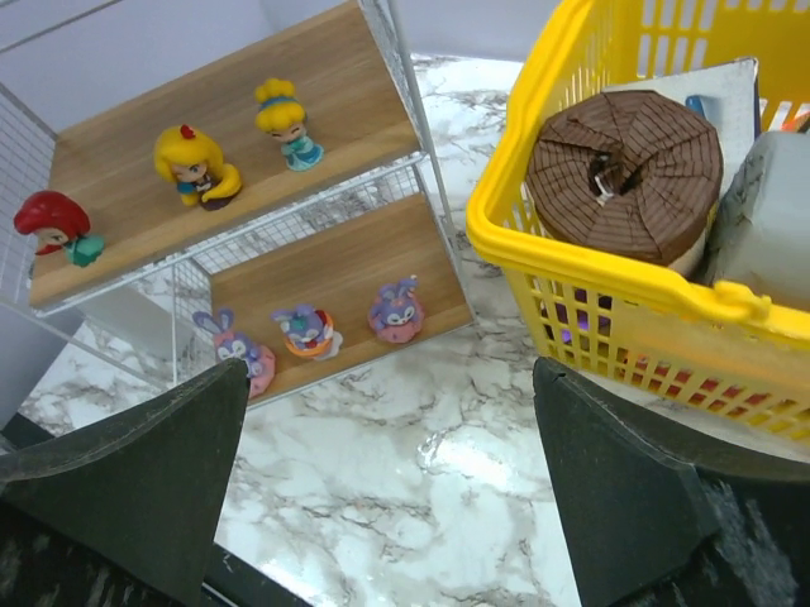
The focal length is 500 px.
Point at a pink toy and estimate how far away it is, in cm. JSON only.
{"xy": [232, 344], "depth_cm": 51.2}
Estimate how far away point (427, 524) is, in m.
0.444
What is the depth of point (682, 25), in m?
0.419
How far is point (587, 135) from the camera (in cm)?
31.1
